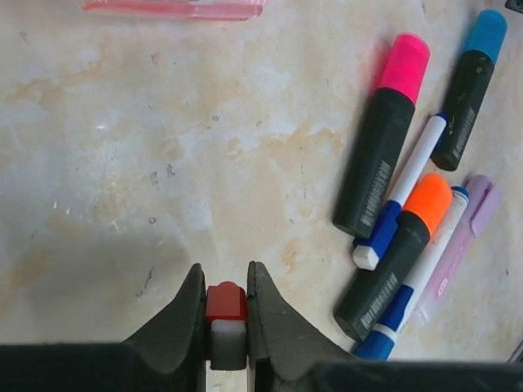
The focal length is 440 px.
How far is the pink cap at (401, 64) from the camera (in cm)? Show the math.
True span ≈ 2.1 cm
Edges: (387, 58), (424, 73)
Span in the image = √((424 - 387)² + (73 - 58)²) = 40 px
Depth = focal length × true span / span in the image = 440 × 2.1 / 40 = 23.1 cm
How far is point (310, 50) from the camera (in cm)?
19.6
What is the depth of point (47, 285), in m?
0.14
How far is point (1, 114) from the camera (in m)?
0.12
